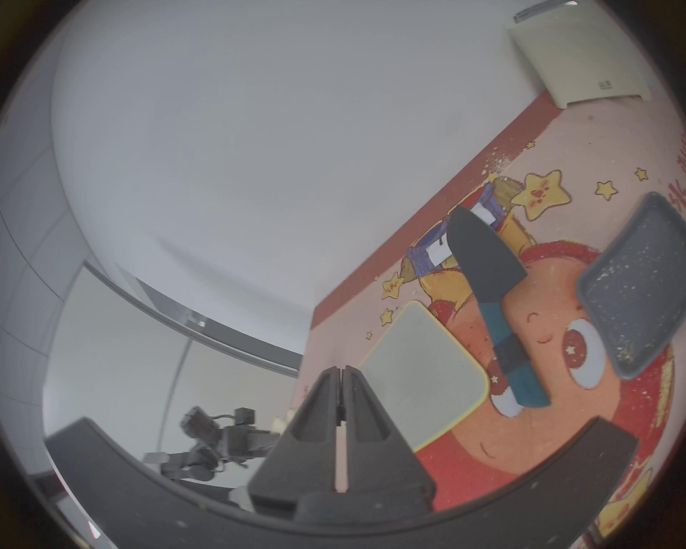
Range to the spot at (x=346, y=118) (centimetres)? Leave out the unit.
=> 30.0
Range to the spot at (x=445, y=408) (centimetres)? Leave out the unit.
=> 20.5
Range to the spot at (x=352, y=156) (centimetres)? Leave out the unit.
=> 35.7
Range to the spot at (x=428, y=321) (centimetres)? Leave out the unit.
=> 32.0
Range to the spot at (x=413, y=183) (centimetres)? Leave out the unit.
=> 37.6
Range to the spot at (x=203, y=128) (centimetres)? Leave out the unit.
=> 31.7
